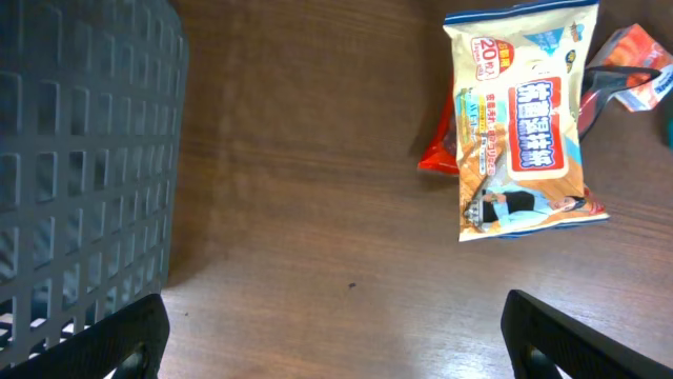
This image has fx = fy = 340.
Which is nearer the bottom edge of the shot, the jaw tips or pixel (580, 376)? Pixel (580, 376) is nearer the bottom of the shot than the jaw tips.
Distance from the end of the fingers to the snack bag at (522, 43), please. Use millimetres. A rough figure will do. 306 millimetres, roughly.
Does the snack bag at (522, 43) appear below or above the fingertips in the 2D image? The snack bag at (522, 43) appears above the fingertips in the 2D image.
